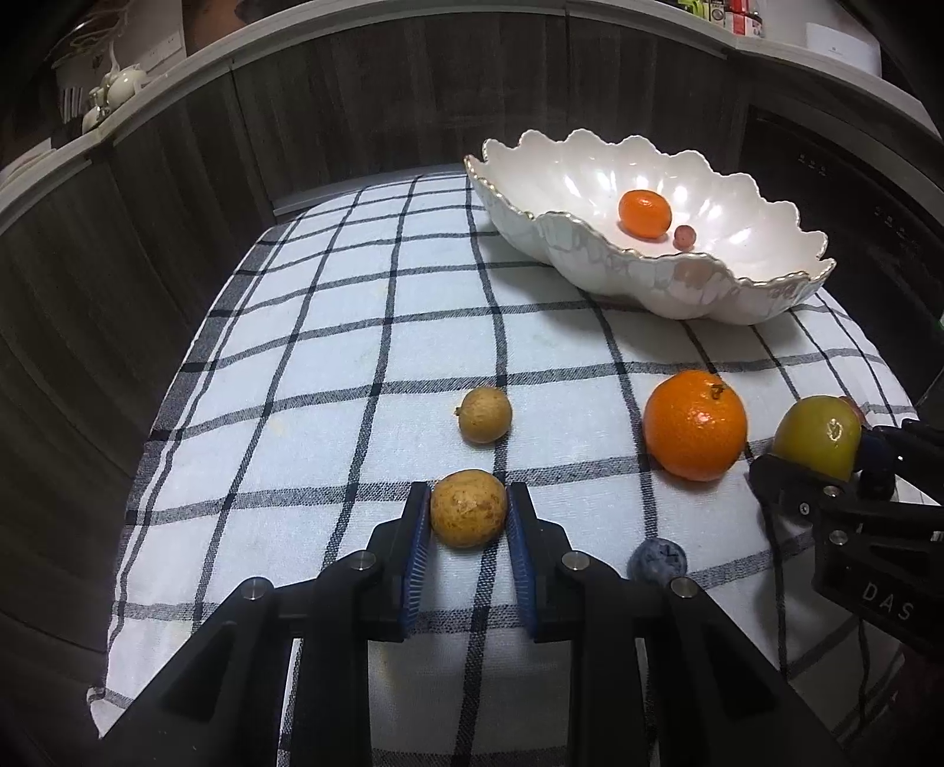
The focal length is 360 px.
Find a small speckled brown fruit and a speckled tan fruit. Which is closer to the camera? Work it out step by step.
Small speckled brown fruit: pixel (483, 413), depth ≈ 14.2 cm
Speckled tan fruit: pixel (470, 501), depth ≈ 10.7 cm
Comparison: 10.7 < 14.2
Closer to the camera: speckled tan fruit
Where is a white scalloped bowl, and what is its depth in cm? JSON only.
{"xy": [548, 195], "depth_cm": 28.3}
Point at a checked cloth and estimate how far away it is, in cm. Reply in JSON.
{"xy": [323, 379], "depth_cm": 18.0}
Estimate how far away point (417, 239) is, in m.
0.269
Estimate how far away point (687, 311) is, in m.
0.155
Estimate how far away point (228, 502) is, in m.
0.136
